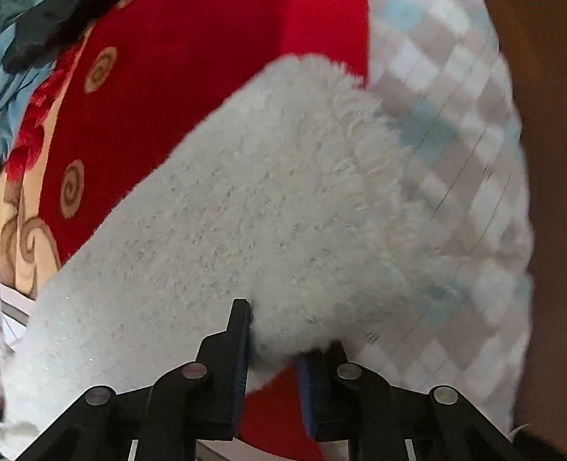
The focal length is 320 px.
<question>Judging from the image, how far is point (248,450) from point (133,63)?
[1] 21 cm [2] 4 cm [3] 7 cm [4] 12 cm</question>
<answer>1</answer>
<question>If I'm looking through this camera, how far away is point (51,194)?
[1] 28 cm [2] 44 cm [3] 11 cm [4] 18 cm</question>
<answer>4</answer>
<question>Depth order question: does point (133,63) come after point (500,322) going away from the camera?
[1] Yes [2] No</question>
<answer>1</answer>
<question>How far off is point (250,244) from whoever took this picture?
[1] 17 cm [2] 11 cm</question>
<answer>2</answer>
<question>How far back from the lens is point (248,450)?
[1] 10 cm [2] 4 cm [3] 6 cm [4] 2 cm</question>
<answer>1</answer>
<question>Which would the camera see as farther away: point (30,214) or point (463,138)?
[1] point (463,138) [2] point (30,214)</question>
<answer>2</answer>
